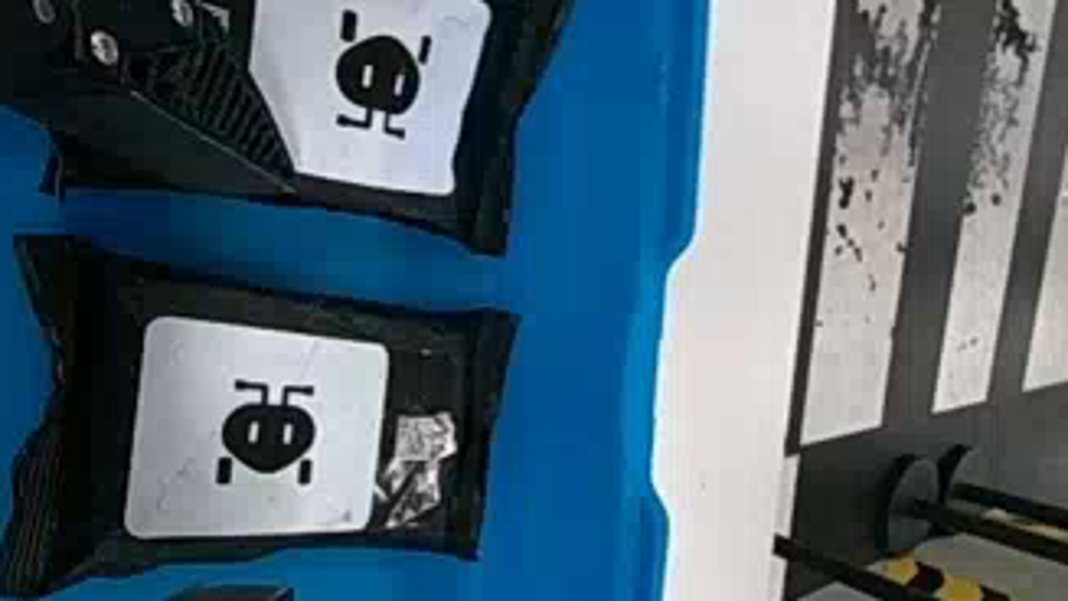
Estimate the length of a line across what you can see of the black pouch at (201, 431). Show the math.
True size ≈ 12.5 cm
Endpoints: (45, 418), (484, 457)
Size in the image = sqrt((484 - 45)^2 + (457 - 418)^2) = 441 px
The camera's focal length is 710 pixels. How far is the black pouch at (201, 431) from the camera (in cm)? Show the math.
Distance from the camera = focal length * true size / size in the image = 710 * 12.5 / 441 = 20.1 cm
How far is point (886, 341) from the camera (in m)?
1.969
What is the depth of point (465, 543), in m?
0.250
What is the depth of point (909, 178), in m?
1.876
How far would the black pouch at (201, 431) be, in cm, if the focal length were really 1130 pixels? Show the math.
Distance from the camera = focal length * true size / size in the image = 1130 * 12.5 / 441 = 32.0 cm
